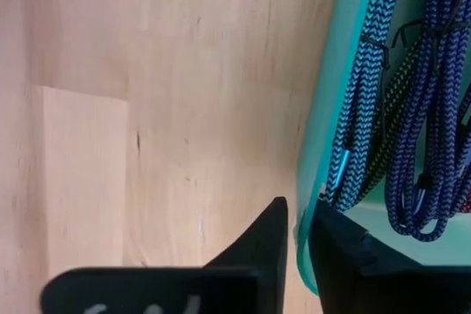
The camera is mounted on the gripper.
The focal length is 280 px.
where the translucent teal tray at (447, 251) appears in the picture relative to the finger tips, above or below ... below
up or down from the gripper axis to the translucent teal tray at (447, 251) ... down
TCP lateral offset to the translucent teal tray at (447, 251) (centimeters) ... 8 right
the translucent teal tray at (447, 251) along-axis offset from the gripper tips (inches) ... 1
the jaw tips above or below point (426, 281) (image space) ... above
